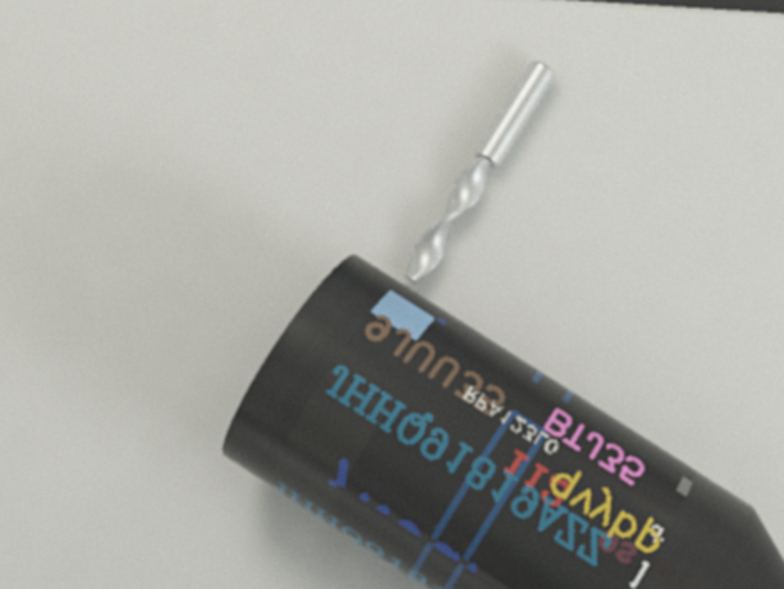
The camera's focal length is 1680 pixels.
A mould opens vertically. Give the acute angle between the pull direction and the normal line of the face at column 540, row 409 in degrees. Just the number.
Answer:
45
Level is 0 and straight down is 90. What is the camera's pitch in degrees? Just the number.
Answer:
82
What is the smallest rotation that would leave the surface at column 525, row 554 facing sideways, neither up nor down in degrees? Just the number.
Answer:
72
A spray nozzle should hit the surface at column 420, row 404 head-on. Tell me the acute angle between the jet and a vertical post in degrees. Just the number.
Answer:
13
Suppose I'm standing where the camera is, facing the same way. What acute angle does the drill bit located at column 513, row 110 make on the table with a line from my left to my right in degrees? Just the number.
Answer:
58
